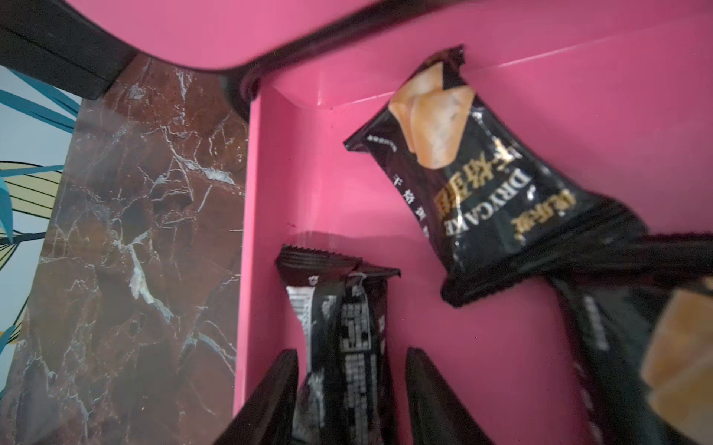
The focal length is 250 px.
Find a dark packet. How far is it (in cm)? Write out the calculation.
Location: (506, 218)
Opposite edges: (387, 104), (551, 269)
Apparent size = sqrt((551 - 387)^2 + (269 - 104)^2) = 233 px
True size: about 6.8 cm
Depth = focal length * true size / apparent size = 250 * 6.8 / 233 = 7.3 cm
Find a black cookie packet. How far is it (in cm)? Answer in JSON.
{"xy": [640, 323], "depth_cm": 6.3}
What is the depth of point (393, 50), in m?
0.087
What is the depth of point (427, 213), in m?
0.088
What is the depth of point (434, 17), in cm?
7.4
